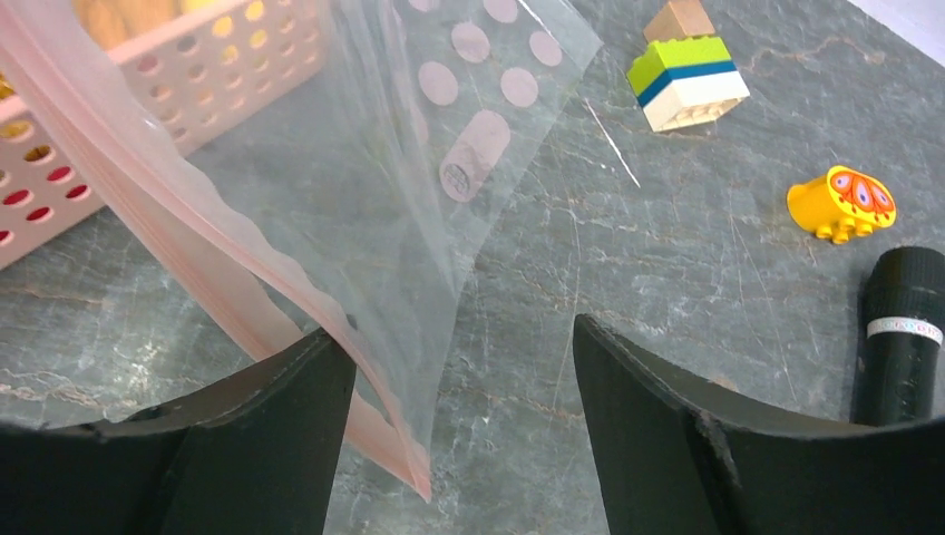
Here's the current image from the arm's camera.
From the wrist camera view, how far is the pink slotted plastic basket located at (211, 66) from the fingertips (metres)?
0.143 metres.

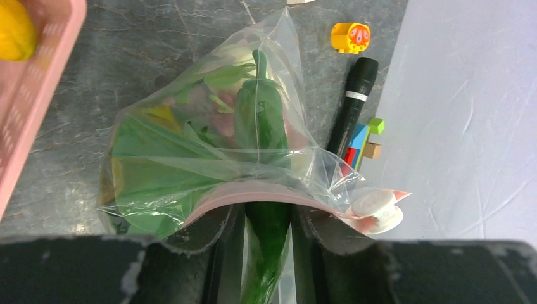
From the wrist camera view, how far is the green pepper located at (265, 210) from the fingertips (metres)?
0.024 metres.

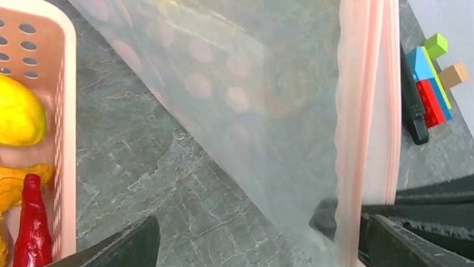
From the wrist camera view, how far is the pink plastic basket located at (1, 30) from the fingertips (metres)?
0.188 metres.

